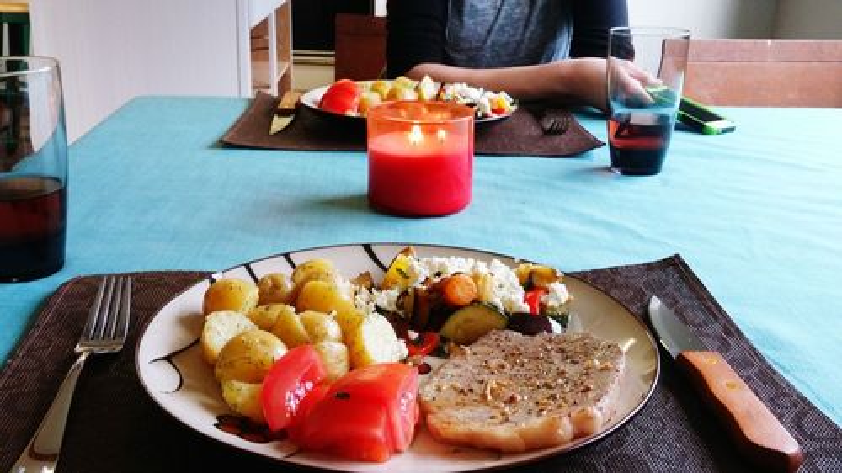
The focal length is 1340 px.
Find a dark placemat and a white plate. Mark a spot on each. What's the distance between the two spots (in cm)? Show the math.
Dark placemat: pixel (354, 133), depth ≈ 141.7 cm
White plate: pixel (320, 91), depth ≈ 153.7 cm
Offset across the image ≈ 7.3 cm
Depth offset = 153.7 − 141.7 = 12.0 cm
Straight-line distance = √(offset across the image² + depth offset²) = √(7.3² + 12.0²) = 14.0 cm
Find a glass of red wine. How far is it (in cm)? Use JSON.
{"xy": [644, 95], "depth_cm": 131.8}
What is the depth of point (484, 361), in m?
0.861
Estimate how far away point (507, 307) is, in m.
0.921
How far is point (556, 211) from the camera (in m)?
1.211
